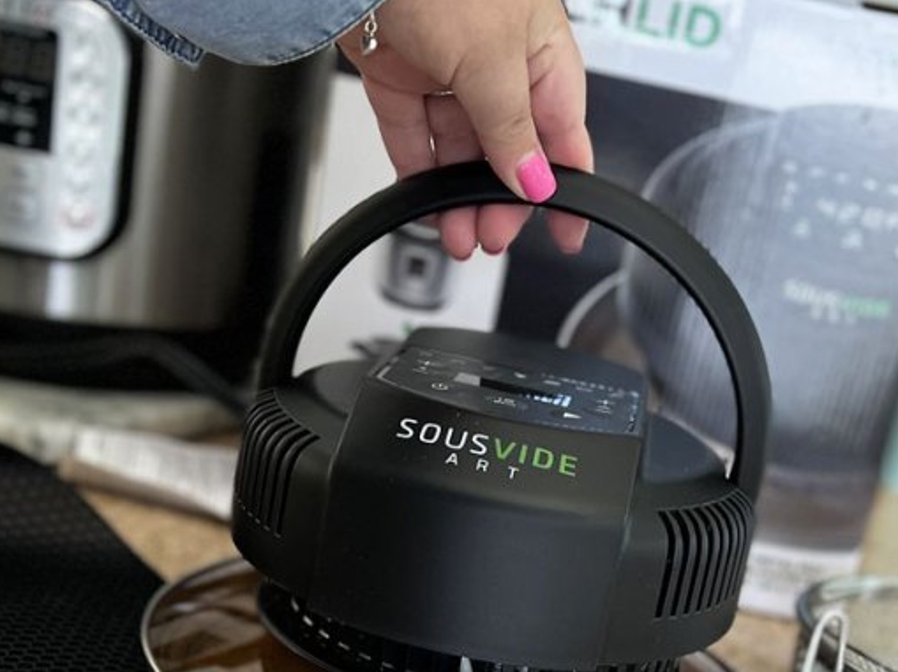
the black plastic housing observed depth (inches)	24
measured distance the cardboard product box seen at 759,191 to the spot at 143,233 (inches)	13
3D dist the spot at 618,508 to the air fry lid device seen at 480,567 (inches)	2
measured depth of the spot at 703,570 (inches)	25
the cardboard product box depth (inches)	34
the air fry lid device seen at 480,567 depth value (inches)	24
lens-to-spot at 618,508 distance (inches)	24
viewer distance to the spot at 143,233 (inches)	38
